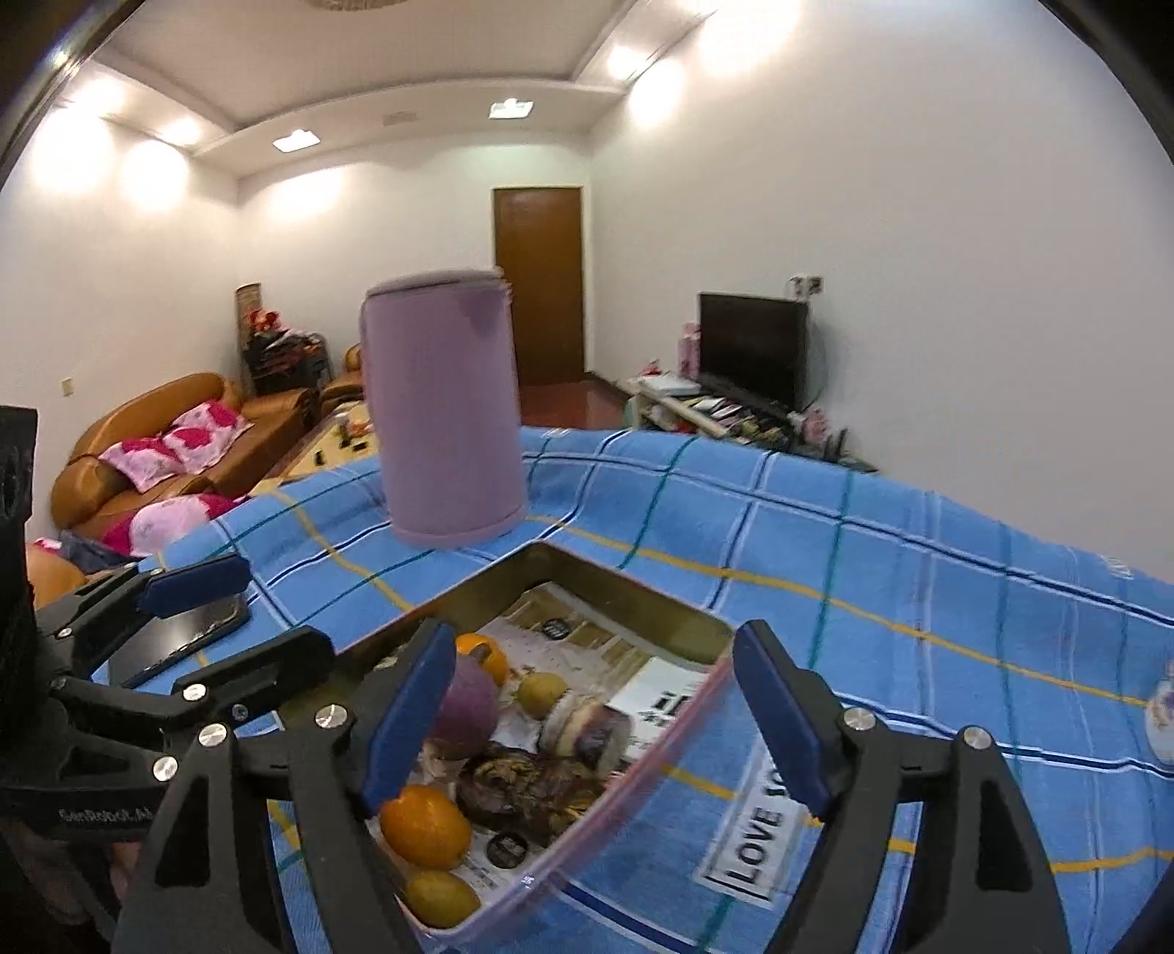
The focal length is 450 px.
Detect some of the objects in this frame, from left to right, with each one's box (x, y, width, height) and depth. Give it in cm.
1. clear plastic tray: [291, 542, 442, 410]; 24.6 cm
2. brown leather sofa: [321, 345, 44, 71]; 279.2 cm
3. pink cylindrical container: [360, 271, 166, 277]; 31.3 cm
4. orange fruit: [379, 784, 94, 86]; 13.4 cm
5. purple onion: [429, 650, 70, 110]; 16.3 cm
6. orange fruit: [456, 633, 53, 55]; 22.4 cm
7. brown wooden door: [494, 188, 91, 197]; 372.3 cm
8. small yellow-green fruit: [516, 672, 52, 48]; 21.0 cm
9. pink cylindrical container: [679, 322, 21, 59]; 230.4 cm
10. black television: [699, 293, 110, 120]; 176.5 cm

